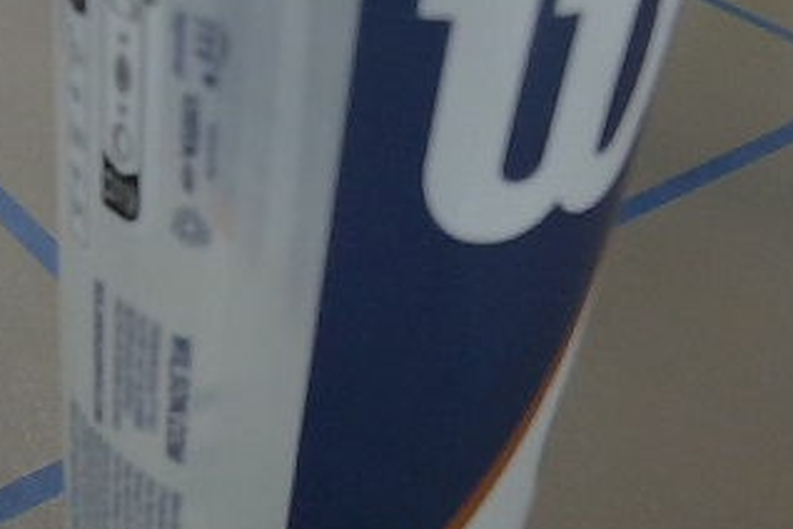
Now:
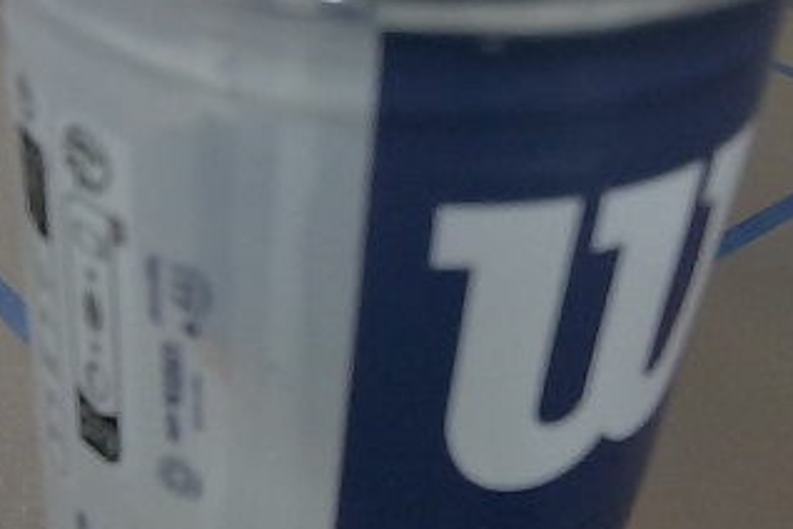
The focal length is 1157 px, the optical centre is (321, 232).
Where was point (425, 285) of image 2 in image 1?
[412, 33]
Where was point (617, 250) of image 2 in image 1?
[576, 17]
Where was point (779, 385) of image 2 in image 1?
[739, 306]
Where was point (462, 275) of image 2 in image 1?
[444, 26]
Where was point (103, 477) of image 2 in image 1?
[122, 238]
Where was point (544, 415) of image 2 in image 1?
[508, 173]
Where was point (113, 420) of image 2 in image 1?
[134, 179]
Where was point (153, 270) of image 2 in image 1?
[179, 26]
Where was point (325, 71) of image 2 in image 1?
out of view
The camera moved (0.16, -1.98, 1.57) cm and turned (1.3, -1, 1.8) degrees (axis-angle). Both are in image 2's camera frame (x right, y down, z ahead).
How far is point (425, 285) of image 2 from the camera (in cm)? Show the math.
Match in image 1: (412, 33)
Lens distortion: small
Corrected for the turn = (412, 33) rotated by (-1.3, 1, -1.8) degrees = (426, 57)
Parallax in y = 57 - 285 = -228 px
Pixels from centre = 57 - 232 = -175 px
Depth = (focal length * move down - pixels from centre * move ahead) / parallax = (1157 * (-1.98) - (-175) * 1.57) / (-228) = (-2290.86 - (-274.75)) / (-228) = -2016.11 / (-228) = 8.8 cm
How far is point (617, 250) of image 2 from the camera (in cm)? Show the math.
Match in image 1: (576, 17)
Lens distortion: small
Corrected for the turn = (576, 17) rotated by (-1.3, 1, -1.8) degrees = (590, 35)
Parallax in y = 35 - 250 = -215 px
Pixels from centre = 35 - 232 = -197 px
Depth = (focal length * move down - pixels from centre * move ahead) / parallax = (1157 * (-1.98) - (-197) * 1.57) / (-215) = (-2290.86 - (-309.29)) / (-215) = -1981.57 / (-215) = 9.2 cm
